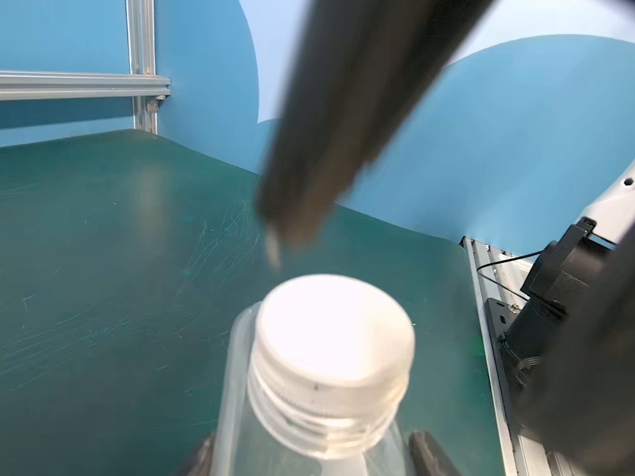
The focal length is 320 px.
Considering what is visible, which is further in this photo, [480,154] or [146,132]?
[146,132]

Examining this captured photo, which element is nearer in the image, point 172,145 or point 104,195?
point 104,195

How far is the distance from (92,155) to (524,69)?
0.640 m

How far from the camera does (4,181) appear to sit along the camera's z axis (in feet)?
1.275

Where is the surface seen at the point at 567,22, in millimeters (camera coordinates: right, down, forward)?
(325, -261, 427)

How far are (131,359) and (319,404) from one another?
220 millimetres

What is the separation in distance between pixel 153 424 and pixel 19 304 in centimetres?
15.0

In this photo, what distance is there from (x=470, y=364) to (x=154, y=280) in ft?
1.045

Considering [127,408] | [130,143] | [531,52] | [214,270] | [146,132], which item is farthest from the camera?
[146,132]

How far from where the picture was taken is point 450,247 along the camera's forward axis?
1.723 feet

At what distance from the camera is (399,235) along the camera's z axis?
513 millimetres

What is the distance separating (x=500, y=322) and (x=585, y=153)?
299mm

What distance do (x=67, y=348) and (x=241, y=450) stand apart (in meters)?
0.220

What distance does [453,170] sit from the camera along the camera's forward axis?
53.6 cm

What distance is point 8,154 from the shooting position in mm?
445

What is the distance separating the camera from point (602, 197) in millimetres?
273

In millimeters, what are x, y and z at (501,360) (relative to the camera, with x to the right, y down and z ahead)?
(189, 118, 320)

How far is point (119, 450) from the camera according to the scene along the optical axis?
18.3 cm

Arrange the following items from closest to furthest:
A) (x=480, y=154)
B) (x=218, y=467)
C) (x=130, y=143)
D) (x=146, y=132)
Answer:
(x=218, y=467), (x=480, y=154), (x=130, y=143), (x=146, y=132)

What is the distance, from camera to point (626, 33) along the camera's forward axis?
416mm

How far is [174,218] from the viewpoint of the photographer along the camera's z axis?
40.2 cm

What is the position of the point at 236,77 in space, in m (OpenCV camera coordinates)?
(-0.146, -0.268, 0.597)

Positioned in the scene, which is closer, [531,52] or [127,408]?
[127,408]
